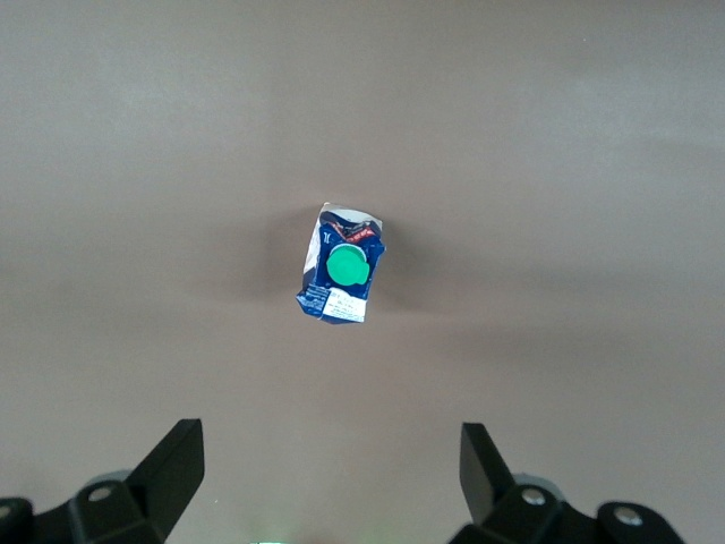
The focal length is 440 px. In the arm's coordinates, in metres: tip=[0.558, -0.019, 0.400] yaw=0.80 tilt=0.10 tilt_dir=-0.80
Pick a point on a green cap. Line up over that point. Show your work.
Green cap: pixel (348, 269)
Where the gripper would land: (350, 291)
Offset right in the picture ≈ -0.002 m
Offset up in the picture ≈ 0.021 m
Picture right, in the arm's axes = (cos(yaw), sin(yaw)) = (cos(0.80), sin(0.80)) = (0.697, 0.717)
Picture up, in the arm's axes = (-sin(yaw), cos(yaw)) = (-0.717, 0.697)
Move = offset right · picture right + offset up · picture up = -0.002 · (0.697, 0.717) + 0.021 · (-0.717, 0.697) = (-0.016, 0.013) m
Goal = tip + move = (0.558, -0.019) + (-0.016, 0.013) = (0.542, -0.006) m
Distance to move = √((-0.016)² + 0.013²) = 0.021 m
Lined up before the move (within 0.02 m)? 0.021 ≥ 0.02, so no
